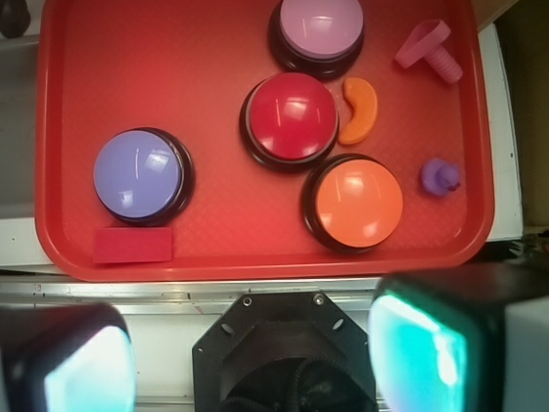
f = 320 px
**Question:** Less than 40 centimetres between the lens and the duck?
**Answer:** duck not found

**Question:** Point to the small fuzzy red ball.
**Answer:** not in view

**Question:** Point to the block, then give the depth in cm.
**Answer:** (133, 245), 27.4 centimetres

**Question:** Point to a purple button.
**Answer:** (140, 173)

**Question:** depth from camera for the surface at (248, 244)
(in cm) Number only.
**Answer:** 29.3

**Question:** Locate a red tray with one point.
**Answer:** (224, 56)

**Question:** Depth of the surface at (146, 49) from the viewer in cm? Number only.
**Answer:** 29.5

